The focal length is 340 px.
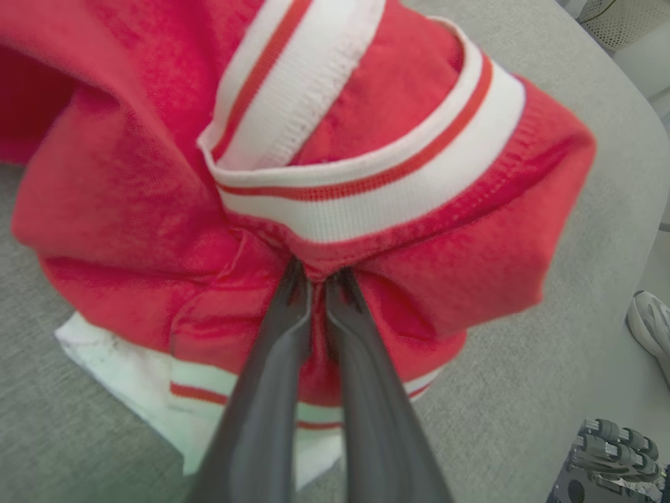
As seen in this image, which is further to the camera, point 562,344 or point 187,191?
point 562,344

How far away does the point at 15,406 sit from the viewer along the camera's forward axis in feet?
0.261

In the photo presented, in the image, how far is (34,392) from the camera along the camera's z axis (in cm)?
8.2

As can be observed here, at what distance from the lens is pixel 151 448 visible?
91 millimetres

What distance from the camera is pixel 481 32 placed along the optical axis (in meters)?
0.268

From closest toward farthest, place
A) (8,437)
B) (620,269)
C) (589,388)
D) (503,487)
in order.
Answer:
(8,437)
(503,487)
(589,388)
(620,269)

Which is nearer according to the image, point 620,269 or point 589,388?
point 589,388

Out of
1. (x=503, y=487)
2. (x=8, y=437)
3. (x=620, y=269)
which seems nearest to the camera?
(x=8, y=437)

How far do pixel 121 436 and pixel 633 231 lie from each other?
0.329 meters

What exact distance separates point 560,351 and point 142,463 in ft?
0.639

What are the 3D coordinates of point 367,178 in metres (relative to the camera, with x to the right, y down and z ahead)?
(0.008, -0.017, 0.081)

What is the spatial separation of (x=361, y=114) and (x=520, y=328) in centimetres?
14.5

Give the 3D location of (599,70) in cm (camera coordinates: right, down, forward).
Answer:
(25.4, -17.5, 33.4)

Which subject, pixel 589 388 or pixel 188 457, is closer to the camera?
pixel 188 457

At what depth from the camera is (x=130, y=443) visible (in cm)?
8.9

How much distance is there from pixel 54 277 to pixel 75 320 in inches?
0.53

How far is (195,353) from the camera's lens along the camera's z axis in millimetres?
93

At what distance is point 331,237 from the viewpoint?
8.5 cm

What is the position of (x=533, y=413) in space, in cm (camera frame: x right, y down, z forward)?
(9.1, 7.4, 16.5)

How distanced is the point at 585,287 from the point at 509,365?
0.091 m

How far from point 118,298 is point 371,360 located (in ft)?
0.237

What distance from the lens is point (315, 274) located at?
0.092 meters

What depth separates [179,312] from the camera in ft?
0.311
